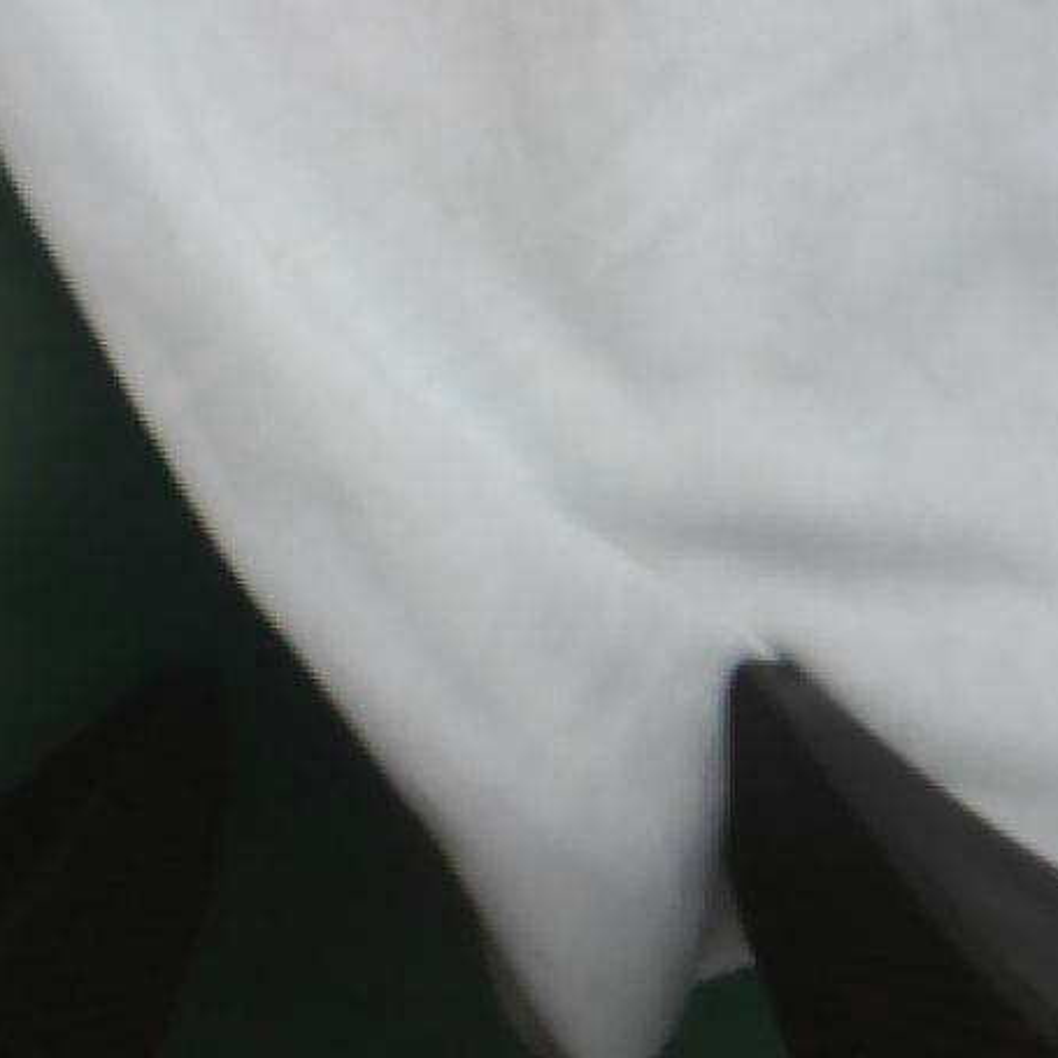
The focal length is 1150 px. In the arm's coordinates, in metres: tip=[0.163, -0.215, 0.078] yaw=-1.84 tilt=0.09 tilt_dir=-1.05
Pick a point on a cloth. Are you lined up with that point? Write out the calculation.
Cloth: pixel (601, 319)
Going straight down, the gripper lands at: (485, 744)
Gap right in the image ≈ 0.012 m
Gap up in the image ≈ 0.044 m
Image right, in the arm's axes = (cos(yaw), sin(yaw)) = (cos(-1.84), sin(-1.84)) = (-0.266, -0.964)
Image up, in the arm's axes = (-sin(yaw), cos(yaw)) = (0.964, -0.266)
Move = gap right × image right + gap up × image up = 0.012 × (-0.266, -0.964) + 0.044 × (0.964, -0.266) = (0.039, -0.023) m
Target = tip + move = (0.163, -0.215) + (0.039, -0.023) = (0.202, -0.238) m
Length of the move = √(0.039² + (-0.023)²) = 0.045 m
Lined up (within 0.02 m)? 0.045 ≥ 0.02, so no
